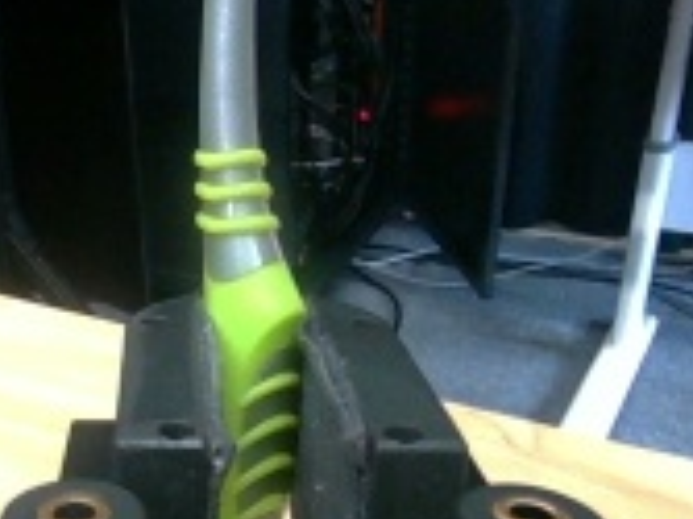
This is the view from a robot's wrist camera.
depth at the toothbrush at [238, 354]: 0.10 meters.
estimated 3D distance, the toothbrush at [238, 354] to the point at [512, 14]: 1.32 meters.
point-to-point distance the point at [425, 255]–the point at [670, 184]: 0.60 meters.
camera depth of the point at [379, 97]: 1.90 meters.
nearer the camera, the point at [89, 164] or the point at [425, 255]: The point at [89, 164].
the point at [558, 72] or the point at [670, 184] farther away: The point at [558, 72].
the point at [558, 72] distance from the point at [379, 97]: 0.37 meters.
